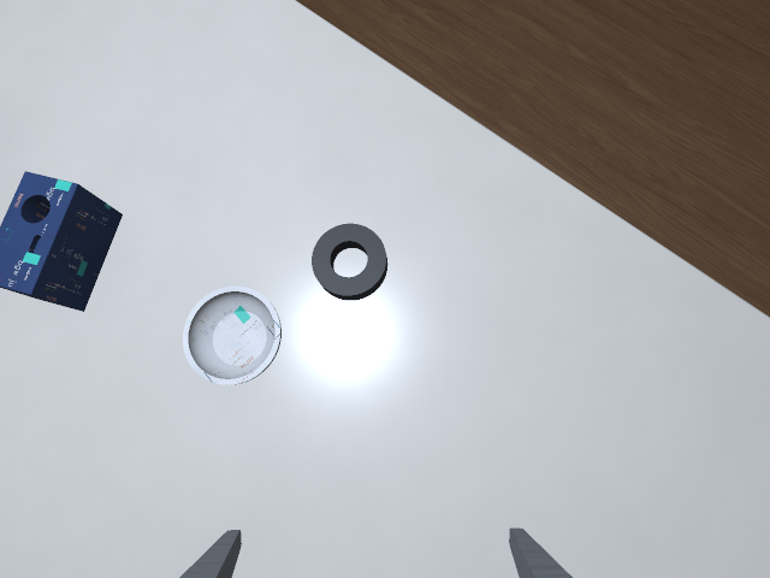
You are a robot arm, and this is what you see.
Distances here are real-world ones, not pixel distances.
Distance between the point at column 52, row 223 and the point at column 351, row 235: 238 mm
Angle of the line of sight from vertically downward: 14°
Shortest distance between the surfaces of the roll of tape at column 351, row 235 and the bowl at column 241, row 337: 42 mm
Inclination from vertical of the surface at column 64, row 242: 0°
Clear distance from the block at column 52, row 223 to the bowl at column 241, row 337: 107 mm
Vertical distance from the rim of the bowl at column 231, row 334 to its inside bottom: 20 mm
